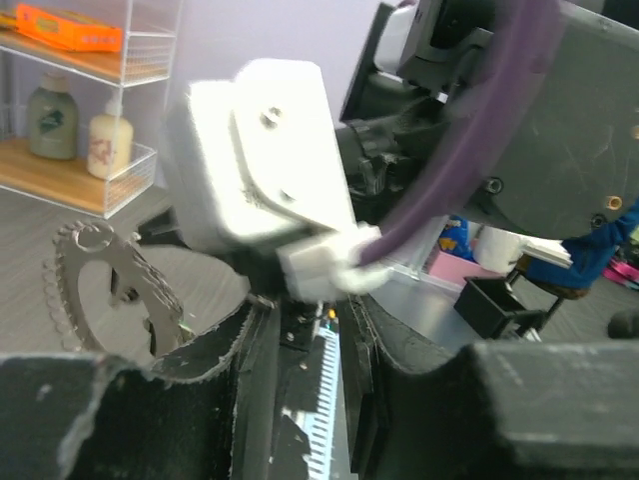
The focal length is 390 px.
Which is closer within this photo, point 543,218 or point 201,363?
point 201,363

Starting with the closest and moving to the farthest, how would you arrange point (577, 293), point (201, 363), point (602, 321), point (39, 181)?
1. point (201, 363)
2. point (39, 181)
3. point (577, 293)
4. point (602, 321)

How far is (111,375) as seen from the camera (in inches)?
1.30

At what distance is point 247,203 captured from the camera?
94 millimetres

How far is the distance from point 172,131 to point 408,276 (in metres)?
0.862

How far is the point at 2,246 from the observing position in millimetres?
574

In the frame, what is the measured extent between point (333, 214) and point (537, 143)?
0.197ft

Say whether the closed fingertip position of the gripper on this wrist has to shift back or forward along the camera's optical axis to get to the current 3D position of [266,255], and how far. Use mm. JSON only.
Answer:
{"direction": "back", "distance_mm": 51}

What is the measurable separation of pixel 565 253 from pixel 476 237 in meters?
0.568

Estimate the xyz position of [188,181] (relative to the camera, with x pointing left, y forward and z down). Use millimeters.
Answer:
(33, 99, -15)

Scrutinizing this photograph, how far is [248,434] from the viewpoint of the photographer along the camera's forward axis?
0.071 m

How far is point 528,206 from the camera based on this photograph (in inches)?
4.43

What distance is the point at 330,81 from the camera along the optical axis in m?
0.776

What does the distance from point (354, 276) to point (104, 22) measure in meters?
0.894

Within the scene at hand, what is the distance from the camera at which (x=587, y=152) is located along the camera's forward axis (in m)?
0.109

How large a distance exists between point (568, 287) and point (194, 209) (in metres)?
1.700

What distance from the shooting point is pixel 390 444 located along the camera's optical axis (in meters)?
0.062

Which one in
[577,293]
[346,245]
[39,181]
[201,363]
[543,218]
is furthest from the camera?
[577,293]

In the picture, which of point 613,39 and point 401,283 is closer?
point 613,39

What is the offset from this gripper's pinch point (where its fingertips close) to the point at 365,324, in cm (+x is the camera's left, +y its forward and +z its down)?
(-1.5, -5.1, 0.2)

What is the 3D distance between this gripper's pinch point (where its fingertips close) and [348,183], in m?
0.052

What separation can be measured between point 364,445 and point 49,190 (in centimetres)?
82.0

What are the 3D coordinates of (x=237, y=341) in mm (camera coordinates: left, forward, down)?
(19, 87, 22)

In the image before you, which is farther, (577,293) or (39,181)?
(577,293)

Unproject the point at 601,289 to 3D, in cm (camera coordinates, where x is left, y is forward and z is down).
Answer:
(-264.3, 364.3, 44.5)

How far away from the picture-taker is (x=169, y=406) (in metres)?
0.042

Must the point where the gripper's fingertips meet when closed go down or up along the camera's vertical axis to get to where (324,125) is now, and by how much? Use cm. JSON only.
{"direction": "up", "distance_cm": 5.1}
